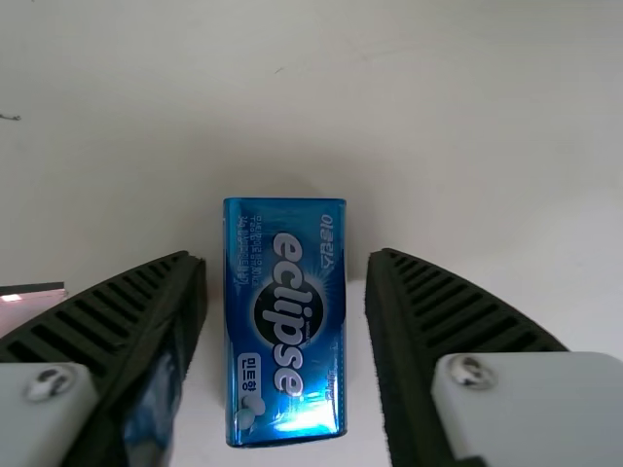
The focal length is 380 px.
Q1. If a marble started at the round silver screw seen at column 468, row 372 and rolled straight toward the left edge of the photo, would it cross the photo's centre line?
A: no
B: yes
A1. B

Q2. If the arm's fingers were set just wide enough for the round silver screw seen at column 468, row 372, would they be too wide for the blue box seen at column 284, row 243?
A: yes
B: no
A2. B

